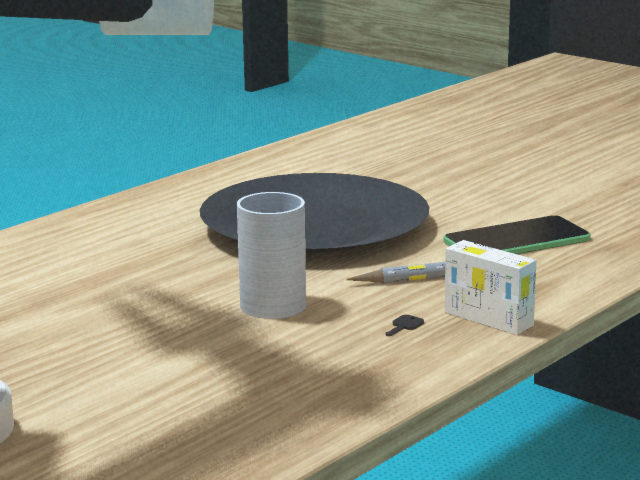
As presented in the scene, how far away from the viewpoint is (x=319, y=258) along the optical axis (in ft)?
5.19

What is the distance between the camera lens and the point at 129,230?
1.67 metres

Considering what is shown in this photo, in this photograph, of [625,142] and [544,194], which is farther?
[625,142]

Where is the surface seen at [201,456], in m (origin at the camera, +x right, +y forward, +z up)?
(-0.095, 1.174, -0.173)

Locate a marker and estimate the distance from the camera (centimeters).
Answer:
[403, 273], 150.8 centimeters

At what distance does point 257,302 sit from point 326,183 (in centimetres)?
37.1

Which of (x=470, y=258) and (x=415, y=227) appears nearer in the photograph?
(x=470, y=258)

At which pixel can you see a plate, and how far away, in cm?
[328,208], 172.1 cm

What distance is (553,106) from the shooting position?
2.15 m

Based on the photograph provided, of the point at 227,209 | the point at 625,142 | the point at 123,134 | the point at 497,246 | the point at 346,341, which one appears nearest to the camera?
the point at 346,341

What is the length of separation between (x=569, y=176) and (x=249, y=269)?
1.886 ft

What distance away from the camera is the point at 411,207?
5.511ft

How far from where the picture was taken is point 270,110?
4.47 m

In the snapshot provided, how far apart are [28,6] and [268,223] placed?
0.37 m

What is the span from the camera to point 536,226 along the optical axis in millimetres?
1643

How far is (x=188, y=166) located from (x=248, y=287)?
2.55 meters

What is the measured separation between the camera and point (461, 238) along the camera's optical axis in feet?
5.28

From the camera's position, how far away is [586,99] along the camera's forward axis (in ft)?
7.15

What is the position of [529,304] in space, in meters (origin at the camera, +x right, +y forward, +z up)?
(0.199, 1.391, -0.061)
